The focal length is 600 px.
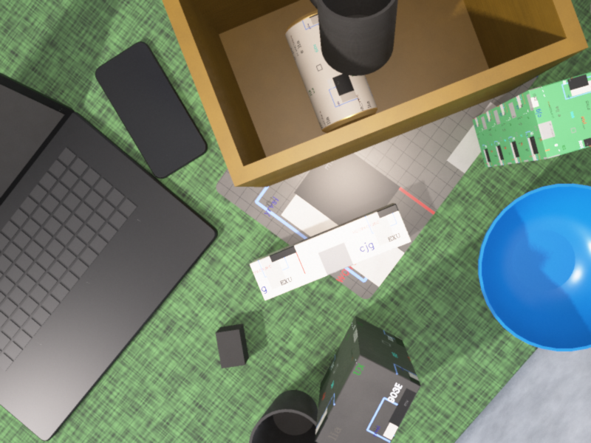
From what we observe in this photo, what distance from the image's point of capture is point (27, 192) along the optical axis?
2.379ft

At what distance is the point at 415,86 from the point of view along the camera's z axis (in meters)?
0.694

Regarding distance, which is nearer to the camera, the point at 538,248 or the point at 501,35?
the point at 501,35

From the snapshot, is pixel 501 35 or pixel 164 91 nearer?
pixel 501 35

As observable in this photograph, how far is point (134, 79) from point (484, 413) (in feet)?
2.985

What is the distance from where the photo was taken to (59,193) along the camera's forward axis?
2.367 ft

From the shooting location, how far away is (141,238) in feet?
2.356

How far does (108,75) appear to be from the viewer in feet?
2.342

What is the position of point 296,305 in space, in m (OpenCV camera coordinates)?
(0.001, 0.100, 0.721)

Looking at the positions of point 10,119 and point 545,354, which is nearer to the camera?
point 10,119

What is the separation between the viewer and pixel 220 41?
0.695 meters

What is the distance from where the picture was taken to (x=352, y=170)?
0.707 metres

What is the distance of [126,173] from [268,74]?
8.06 inches

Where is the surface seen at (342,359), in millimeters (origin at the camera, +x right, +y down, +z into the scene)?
(50, 147, 640)

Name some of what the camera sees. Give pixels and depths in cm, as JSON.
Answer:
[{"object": "phone", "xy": [151, 110], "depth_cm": 71.3}, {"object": "box", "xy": [330, 251], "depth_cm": 67.5}, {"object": "bowl", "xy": [541, 267], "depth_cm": 69.4}]

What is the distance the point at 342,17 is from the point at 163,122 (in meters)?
0.274

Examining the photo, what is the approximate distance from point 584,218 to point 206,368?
1.550 feet

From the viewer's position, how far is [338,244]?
2.209 ft
